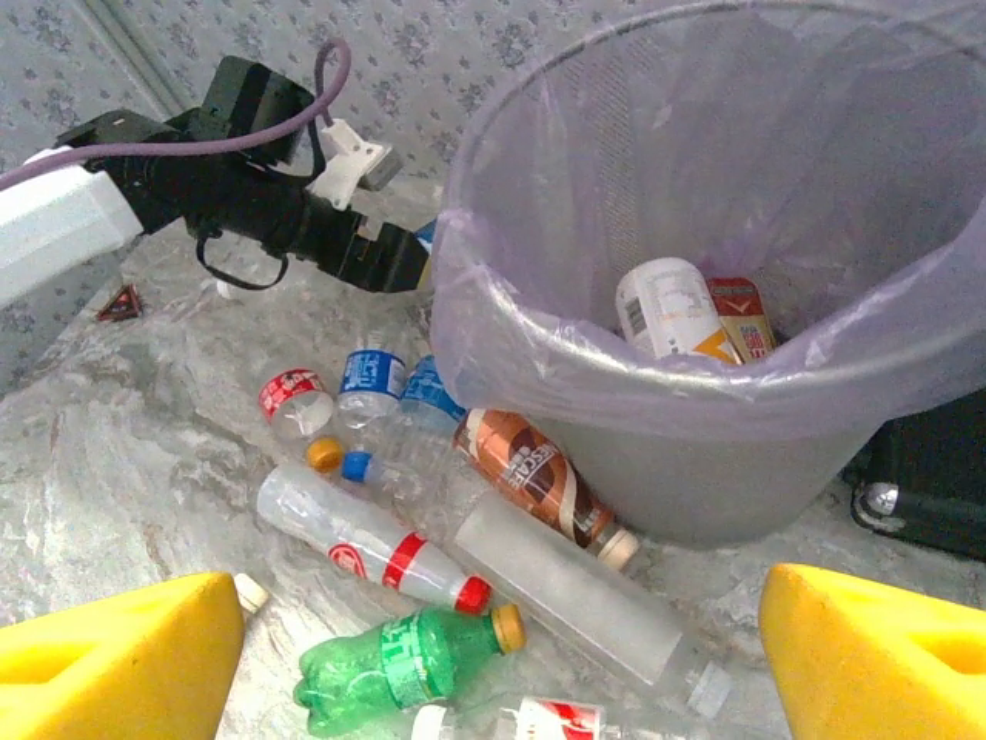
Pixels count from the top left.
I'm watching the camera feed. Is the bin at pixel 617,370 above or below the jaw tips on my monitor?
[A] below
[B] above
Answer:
B
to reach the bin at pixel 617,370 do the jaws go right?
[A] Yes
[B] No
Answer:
A
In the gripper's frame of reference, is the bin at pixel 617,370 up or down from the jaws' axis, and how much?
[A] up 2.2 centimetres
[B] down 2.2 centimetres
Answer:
B
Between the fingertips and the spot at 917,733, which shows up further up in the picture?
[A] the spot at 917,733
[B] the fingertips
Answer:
B
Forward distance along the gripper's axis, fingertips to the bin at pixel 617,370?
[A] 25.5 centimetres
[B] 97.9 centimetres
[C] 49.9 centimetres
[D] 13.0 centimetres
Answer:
D
